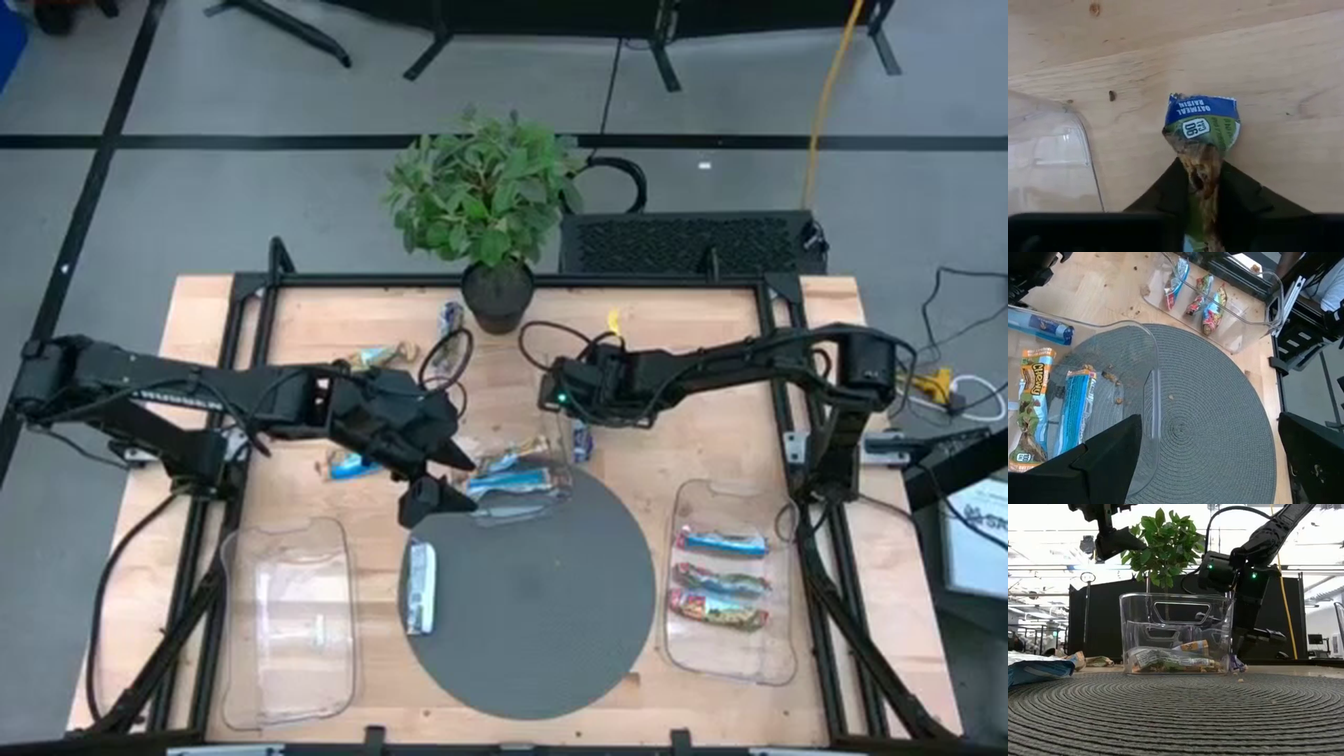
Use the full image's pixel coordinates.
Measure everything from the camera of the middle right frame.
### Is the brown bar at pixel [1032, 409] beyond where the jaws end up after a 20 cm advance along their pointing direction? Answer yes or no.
No

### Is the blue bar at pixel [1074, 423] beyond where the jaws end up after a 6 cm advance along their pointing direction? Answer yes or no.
Yes

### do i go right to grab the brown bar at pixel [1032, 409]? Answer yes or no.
No

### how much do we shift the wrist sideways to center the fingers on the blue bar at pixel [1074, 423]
Left 136 mm

